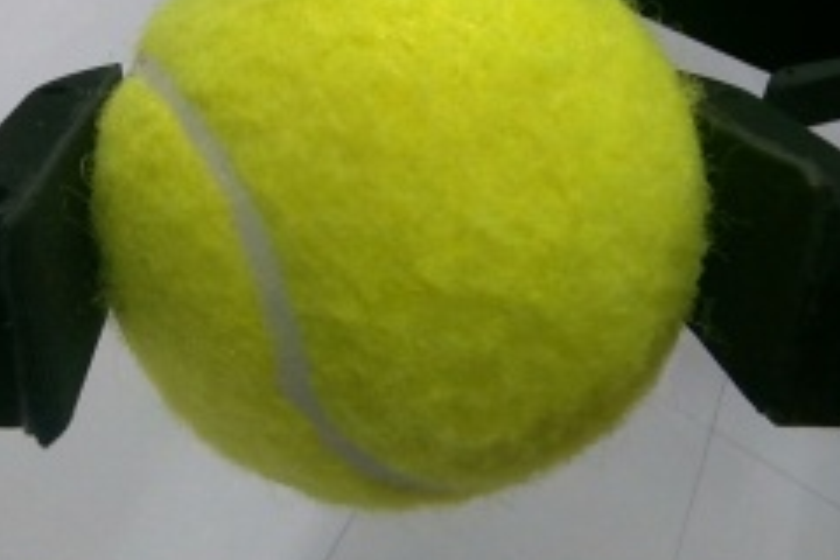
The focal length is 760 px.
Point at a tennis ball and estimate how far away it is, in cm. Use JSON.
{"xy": [400, 194], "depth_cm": 7.2}
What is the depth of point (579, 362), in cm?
7.7
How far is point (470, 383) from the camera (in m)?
0.076
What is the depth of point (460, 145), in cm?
7.2
